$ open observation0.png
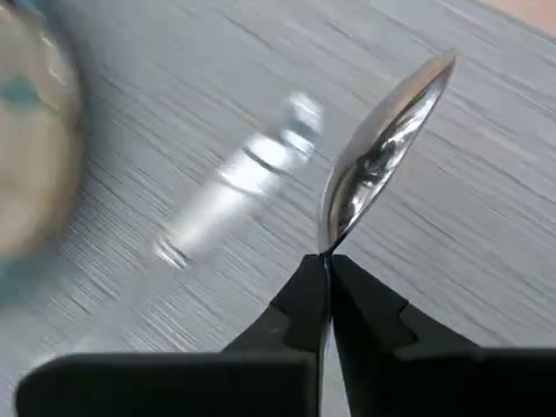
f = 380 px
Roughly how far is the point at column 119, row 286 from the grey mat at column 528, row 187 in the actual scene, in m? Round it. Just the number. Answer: 0.21
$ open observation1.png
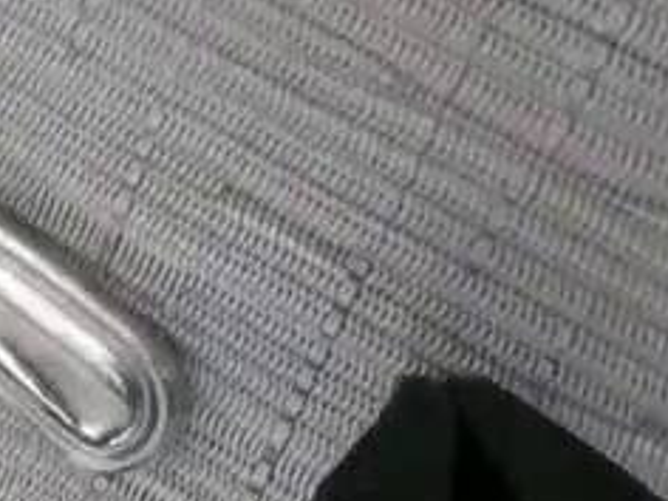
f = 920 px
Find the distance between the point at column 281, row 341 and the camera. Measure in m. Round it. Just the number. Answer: 0.11
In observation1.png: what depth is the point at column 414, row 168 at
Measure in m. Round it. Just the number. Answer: 0.10
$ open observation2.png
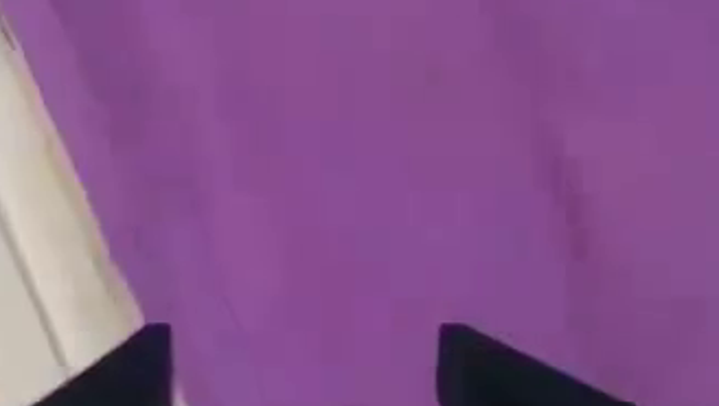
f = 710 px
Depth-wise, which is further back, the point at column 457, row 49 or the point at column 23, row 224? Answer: point at column 23, row 224
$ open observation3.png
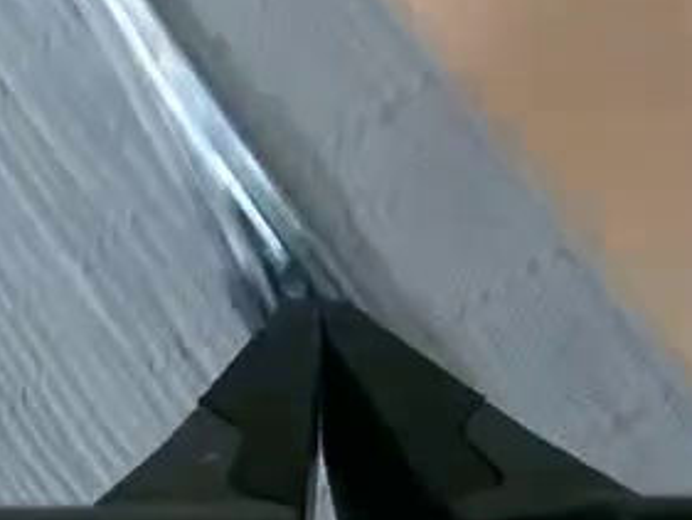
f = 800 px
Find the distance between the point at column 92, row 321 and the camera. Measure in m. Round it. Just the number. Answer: 0.14
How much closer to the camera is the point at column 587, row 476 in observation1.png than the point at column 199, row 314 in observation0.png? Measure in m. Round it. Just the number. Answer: 0.12
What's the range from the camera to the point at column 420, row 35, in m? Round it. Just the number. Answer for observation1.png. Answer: 0.10
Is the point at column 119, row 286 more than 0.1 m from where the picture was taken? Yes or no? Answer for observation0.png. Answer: Yes.
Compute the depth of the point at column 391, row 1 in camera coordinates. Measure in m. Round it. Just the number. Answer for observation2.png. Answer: 0.27
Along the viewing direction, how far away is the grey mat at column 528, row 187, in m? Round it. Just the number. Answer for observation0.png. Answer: 0.16
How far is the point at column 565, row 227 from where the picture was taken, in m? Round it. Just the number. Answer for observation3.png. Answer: 0.12
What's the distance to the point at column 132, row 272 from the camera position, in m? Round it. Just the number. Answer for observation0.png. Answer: 0.20
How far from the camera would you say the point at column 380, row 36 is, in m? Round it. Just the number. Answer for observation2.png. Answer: 0.27
